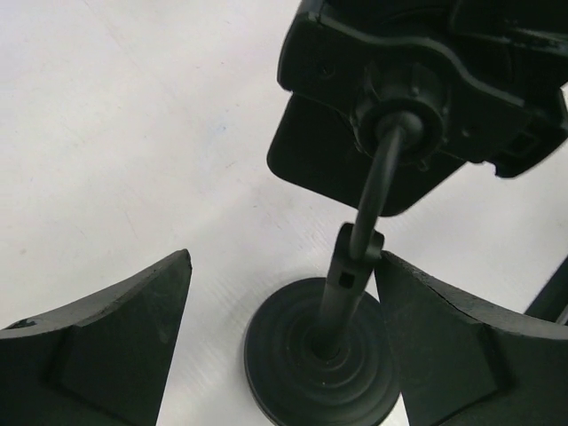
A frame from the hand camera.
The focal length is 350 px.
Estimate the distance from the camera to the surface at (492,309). about 0.084 meters
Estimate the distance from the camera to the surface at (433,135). about 0.096 meters
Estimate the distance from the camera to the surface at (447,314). about 0.082 meters
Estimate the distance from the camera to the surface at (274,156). about 0.152 meters
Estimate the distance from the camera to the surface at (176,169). about 0.294 meters
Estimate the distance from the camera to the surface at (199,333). about 0.257 meters
